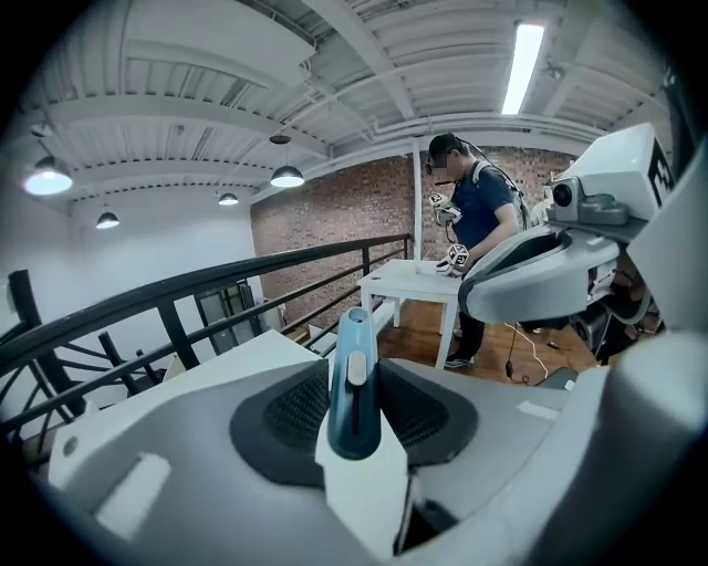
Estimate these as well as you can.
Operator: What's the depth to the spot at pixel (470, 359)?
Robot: 127 cm
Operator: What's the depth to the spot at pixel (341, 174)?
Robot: 320 cm
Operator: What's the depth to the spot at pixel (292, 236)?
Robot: 441 cm
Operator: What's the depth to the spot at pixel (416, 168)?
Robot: 235 cm
